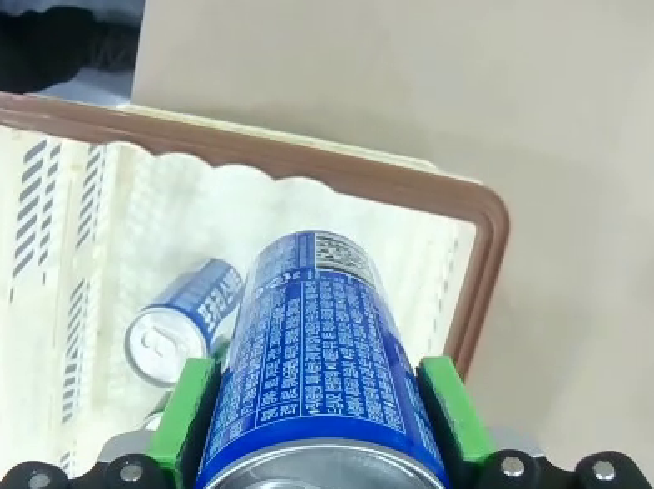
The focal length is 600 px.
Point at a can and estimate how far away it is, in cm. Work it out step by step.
Location: (173, 331)
Endpoints: (161, 294), (212, 350)
Size in the image = sqrt((212 - 161)^2 + (350 - 294)^2) = 76 px
Real size: about 4.5 cm
Distance = focal length * real size / size in the image = 600 * 4.5 / 76 = 35.5 cm
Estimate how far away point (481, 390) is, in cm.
45.6
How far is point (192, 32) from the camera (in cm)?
44.2
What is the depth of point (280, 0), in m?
0.430
